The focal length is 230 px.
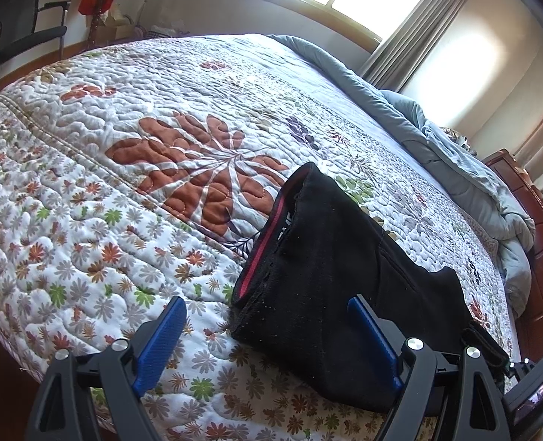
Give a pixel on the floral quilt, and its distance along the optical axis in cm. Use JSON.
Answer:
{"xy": [117, 166], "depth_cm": 15.9}

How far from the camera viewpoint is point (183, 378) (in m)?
0.097

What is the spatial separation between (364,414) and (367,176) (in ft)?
1.211

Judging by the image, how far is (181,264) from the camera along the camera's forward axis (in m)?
0.142

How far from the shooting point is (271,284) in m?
0.118

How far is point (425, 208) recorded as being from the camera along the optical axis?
0.487 meters

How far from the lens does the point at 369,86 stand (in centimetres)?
112.0

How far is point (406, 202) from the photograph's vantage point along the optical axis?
414mm

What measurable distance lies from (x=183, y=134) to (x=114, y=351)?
0.699ft

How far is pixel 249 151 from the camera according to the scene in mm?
246

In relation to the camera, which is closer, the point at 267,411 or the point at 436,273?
the point at 267,411

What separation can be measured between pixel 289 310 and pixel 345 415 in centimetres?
11.2

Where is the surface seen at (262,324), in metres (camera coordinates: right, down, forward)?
(-0.004, 0.051, 0.105)

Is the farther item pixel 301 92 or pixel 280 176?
pixel 301 92

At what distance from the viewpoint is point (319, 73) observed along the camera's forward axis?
1041 millimetres

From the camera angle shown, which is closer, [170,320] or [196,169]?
[170,320]

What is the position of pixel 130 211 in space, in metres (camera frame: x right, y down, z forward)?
(-0.102, -0.008, 0.144)

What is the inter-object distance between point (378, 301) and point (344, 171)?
24.7 centimetres
